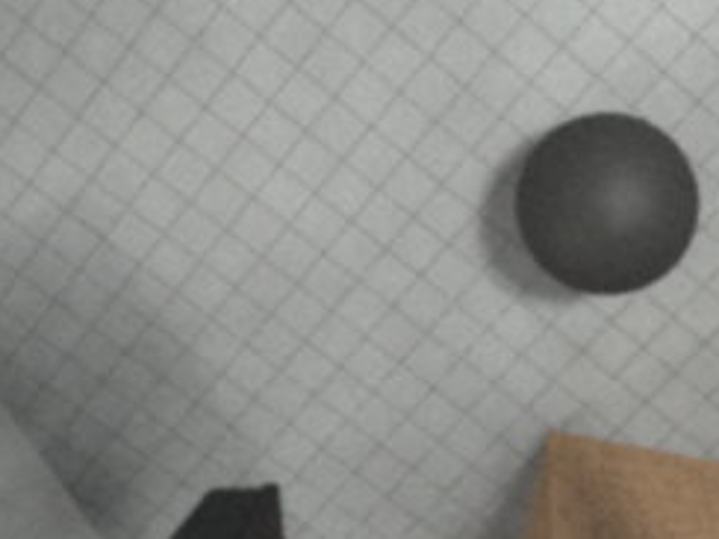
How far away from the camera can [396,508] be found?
0.260 meters

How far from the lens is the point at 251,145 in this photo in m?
0.230

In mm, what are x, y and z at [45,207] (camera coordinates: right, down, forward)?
(-75, -16, 244)

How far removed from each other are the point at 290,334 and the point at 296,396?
0.057ft

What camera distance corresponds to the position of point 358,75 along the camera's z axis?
21.9 cm

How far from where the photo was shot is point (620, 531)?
0.683 ft

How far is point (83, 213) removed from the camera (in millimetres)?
243

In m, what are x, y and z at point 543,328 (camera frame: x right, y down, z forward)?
(0.046, 0.015, 0.234)

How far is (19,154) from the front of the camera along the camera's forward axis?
240 mm

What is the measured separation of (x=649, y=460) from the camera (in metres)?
0.235

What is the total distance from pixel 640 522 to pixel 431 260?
77mm

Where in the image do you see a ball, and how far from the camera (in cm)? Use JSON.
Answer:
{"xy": [608, 204], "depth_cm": 18.0}

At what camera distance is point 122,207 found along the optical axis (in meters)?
0.241
